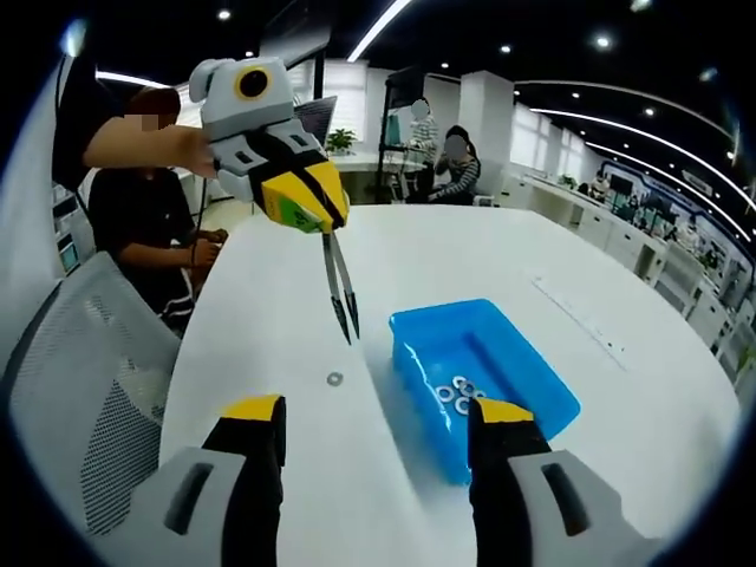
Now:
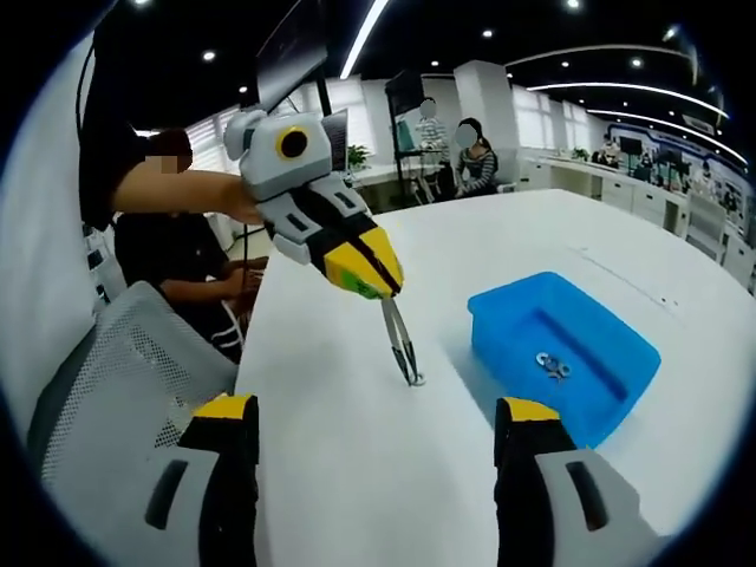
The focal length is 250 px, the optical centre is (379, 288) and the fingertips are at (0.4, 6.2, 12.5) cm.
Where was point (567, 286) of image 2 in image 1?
[499, 317]
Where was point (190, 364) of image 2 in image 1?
[140, 335]
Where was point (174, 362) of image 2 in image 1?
[126, 331]
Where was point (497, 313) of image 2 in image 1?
[421, 333]
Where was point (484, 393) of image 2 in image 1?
[394, 407]
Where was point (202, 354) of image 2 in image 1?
[151, 327]
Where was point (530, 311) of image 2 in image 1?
[460, 334]
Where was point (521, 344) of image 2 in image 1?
[441, 365]
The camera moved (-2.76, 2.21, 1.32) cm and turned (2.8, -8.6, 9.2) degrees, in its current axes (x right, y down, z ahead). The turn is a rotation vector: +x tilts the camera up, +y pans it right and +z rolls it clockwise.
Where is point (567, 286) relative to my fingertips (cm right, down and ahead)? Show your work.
In image 1: (499, 317)
Lens distortion: too large to triangulate
Estimated depth ≈ 20.7 cm
Right of the camera ≈ 19.7 cm
Down from the camera ≈ -0.2 cm
From the fingertips = (right, down, depth) − fingertips = (19.7, -0.2, 20.7) − (0.4, 6.2, 12.5) = (19.3, -6.4, 8.2) cm
Between the fingers? no
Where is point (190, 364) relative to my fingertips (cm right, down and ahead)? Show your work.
In image 1: (140, 335)
Lens distortion: too large to triangulate
Estimated depth ≈ 20.6 cm
Right of the camera ≈ -20.5 cm
Down from the camera ≈ 8.3 cm
From the fingertips = (right, down, depth) − fingertips = (-20.5, 8.3, 20.6) − (0.4, 6.2, 12.5) = (-20.9, 2.1, 8.1) cm
Between the fingers? no
